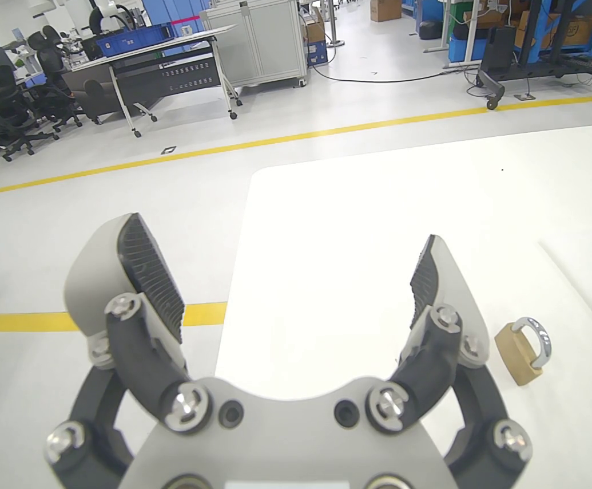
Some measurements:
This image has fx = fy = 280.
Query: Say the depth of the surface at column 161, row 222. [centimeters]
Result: Approx. 159.6 cm.
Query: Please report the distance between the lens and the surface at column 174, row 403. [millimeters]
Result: Approx. 61 mm.
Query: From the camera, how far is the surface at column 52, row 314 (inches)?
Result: Approx. 49.3 in.
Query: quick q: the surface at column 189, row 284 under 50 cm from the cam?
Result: Nope.
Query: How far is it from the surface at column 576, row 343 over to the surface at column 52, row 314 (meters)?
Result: Approx. 1.752 m.
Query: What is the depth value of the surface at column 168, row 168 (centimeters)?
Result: Approx. 199.6 cm.
